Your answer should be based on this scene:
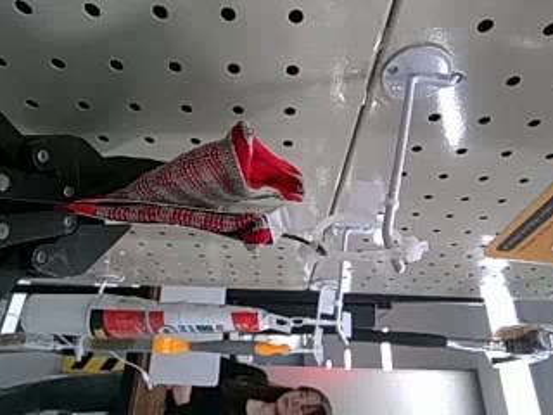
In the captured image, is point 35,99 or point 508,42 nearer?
point 508,42

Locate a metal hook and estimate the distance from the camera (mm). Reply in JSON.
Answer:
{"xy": [401, 163], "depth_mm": 158}

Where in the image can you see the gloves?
(192,184)

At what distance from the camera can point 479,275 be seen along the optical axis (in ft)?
1.46

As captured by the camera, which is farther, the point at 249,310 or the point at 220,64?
the point at 249,310

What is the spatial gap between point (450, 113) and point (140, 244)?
31.6 centimetres

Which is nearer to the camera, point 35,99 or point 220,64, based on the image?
point 220,64

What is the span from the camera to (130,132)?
0.23m

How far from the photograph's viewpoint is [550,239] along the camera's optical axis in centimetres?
15.4

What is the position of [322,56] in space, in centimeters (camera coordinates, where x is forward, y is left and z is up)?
(17.7, -2.2, 7.2)

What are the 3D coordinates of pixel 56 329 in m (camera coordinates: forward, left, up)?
(0.290, 0.170, -0.094)

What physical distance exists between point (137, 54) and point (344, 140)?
12.6 centimetres

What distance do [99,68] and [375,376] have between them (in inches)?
106.69

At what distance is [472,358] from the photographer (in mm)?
2529

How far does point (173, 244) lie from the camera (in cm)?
39.0

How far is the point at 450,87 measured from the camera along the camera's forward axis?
191 millimetres

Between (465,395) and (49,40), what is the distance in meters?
2.91

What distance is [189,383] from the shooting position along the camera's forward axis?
1185mm

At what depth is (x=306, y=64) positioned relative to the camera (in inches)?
7.17
